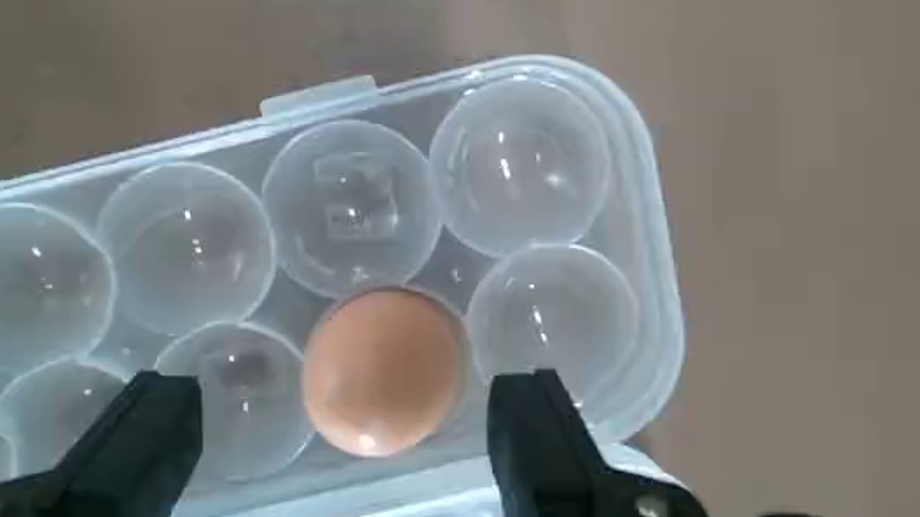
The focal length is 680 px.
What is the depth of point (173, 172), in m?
0.184
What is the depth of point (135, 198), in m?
0.188
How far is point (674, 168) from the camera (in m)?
0.214
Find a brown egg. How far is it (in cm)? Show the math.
Pixel: (384, 357)
Edges: (384, 289), (384, 454)
Apparent size = 454 − 289 = 165 px
Real size ≈ 4.3 cm
Distance = focal length × real size ÷ apparent size = 680 × 4.3 ÷ 165 = 17.7 cm
